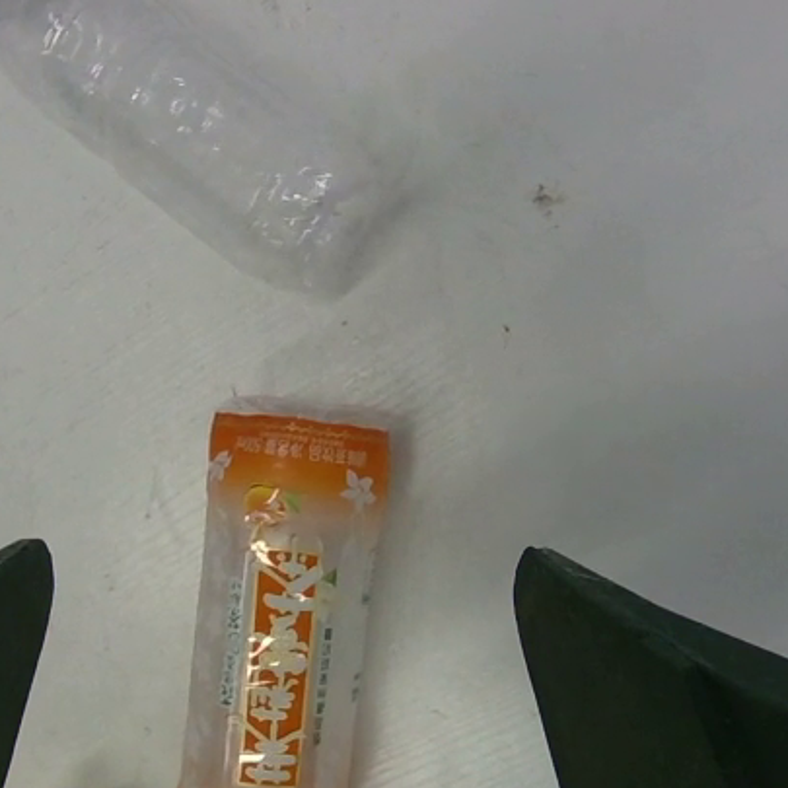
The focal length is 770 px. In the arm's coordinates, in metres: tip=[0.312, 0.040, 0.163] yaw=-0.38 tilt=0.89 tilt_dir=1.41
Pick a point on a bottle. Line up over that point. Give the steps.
Bottle: at (234, 156)
Going straight down, the gripper lands at: (380, 516)
Offset right in the image ≈ -0.067 m
Offset up in the image ≈ 0.147 m
Image right, in the arm's axes = (cos(yaw), sin(yaw)) = (cos(-0.38), sin(-0.38)) = (0.929, -0.371)
Image up, in the arm's axes = (-sin(yaw), cos(yaw)) = (0.371, 0.929)
Move = offset right · image right + offset up · image up = -0.067 · (0.929, -0.371) + 0.147 · (0.371, 0.929) = (-0.008, 0.161) m
Goal = tip + move = (0.312, 0.040) + (-0.008, 0.161) = (0.304, 0.201) m
Distance to move = √((-0.008)² + 0.161²) = 0.161 m
Lined up before the move (within 0.02 m)? 0.161 ≥ 0.02, so no
